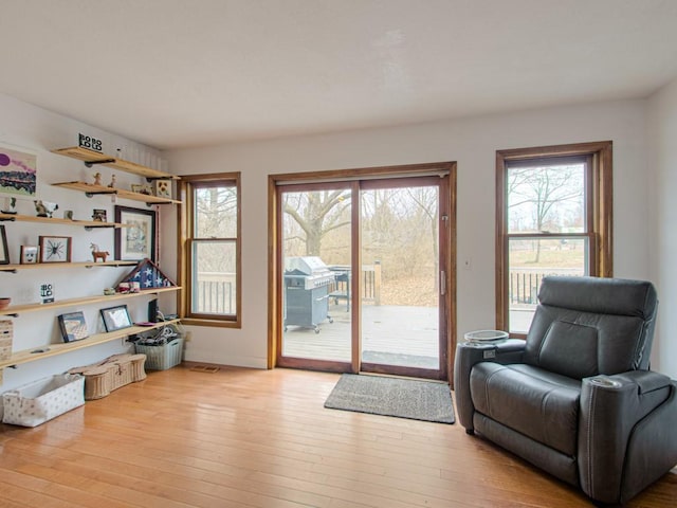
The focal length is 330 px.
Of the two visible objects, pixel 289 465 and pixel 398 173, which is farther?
pixel 398 173

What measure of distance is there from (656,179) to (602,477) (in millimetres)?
2430

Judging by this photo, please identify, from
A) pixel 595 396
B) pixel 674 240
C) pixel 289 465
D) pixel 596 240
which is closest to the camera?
pixel 595 396

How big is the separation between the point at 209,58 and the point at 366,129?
1767mm

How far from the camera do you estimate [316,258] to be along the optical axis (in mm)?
3893

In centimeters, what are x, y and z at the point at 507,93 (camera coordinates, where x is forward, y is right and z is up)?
(277, 140, 133)

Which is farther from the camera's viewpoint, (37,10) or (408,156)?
(408,156)

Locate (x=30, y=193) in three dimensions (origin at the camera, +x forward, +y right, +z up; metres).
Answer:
(2.89, -2.68, 0.53)

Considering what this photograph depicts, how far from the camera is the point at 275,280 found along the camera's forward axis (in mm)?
3906

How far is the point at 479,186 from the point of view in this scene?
3246 mm

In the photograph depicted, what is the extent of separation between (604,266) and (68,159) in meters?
5.08

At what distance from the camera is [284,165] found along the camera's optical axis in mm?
3836

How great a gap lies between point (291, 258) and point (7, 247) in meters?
2.48

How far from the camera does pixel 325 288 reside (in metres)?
3.89

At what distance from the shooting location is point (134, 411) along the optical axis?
2.86 meters

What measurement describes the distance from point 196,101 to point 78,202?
1636 millimetres

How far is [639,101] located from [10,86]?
17.0 feet

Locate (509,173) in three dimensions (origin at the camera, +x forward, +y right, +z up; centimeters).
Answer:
(329, 169, 80)

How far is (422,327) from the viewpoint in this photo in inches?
143

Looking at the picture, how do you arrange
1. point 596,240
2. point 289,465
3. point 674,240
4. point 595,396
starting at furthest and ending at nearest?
point 596,240 → point 674,240 → point 289,465 → point 595,396

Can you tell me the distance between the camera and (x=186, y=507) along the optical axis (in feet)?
5.79

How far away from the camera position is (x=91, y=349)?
11.3 ft

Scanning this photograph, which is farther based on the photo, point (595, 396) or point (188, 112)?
point (188, 112)
